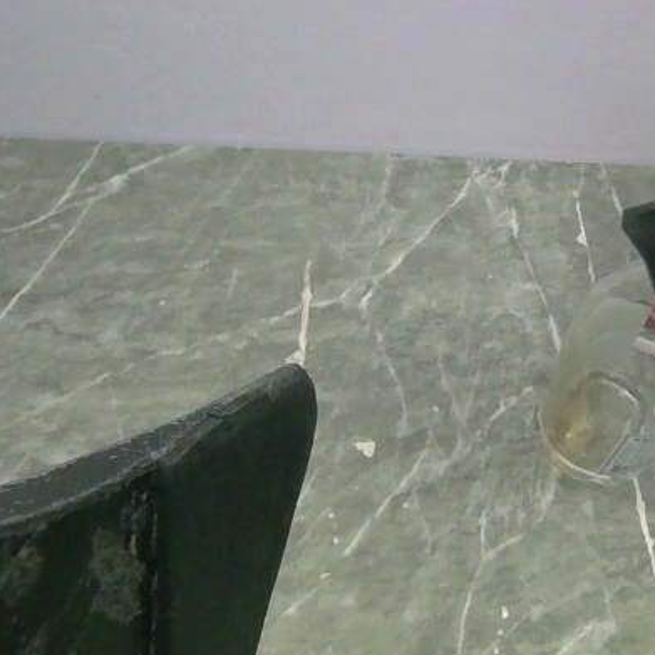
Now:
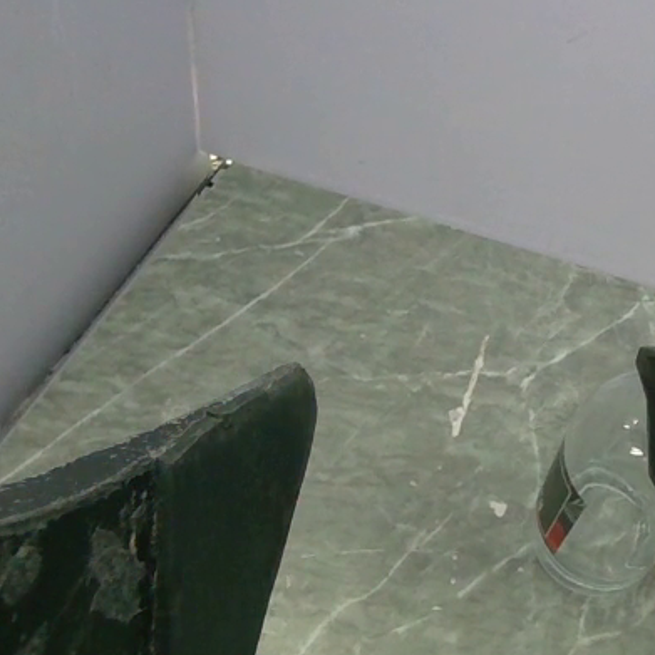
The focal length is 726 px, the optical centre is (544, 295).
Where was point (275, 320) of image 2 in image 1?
[49, 315]
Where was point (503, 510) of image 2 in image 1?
[372, 448]
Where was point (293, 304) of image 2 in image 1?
[66, 288]
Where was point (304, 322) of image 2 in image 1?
[85, 307]
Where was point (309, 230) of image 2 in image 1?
[60, 195]
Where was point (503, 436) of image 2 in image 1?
[353, 369]
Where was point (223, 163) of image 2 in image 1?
out of view
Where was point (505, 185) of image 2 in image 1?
[280, 84]
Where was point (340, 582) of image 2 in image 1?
hidden
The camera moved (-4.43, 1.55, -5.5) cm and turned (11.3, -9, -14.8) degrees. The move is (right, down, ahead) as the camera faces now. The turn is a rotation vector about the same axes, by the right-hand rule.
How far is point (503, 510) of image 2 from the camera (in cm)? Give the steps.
Same point in image 1: (372, 448)
Lens distortion: small
Corrected for the turn = (372, 448) rotated by (-11.3, 9, 14.8) degrees = (429, 561)
Disparity in x = 429 - 503 = -74 px
Pixels from centre = 429 - 544 = -115 px
Depth = (focal length * move right - pixels from centre * move ahead) / disparity = (726 * (-4.43) - (-115) * (-5.5)) / (-74) = (-3216.18 - 632.5) / (-74) = -3848.68 / (-74) = 52.0 cm
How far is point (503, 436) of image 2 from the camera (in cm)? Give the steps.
Same point in image 1: (353, 369)
Lens distortion: small
Corrected for the turn = (353, 369) rotated by (-11.3, 9, 14.8) degrees = (435, 475)
Disparity in x = 435 - 503 = -68 px
Pixels from centre = 435 - 544 = -109 px
Depth = (focal length * move right - pixels from centre * move ahead) / disparity = (726 * (-4.43) - (-109) * (-5.5)) / (-68) = (-3216.18 - 599.5) / (-68) = -3815.68 / (-68) = 56.1 cm
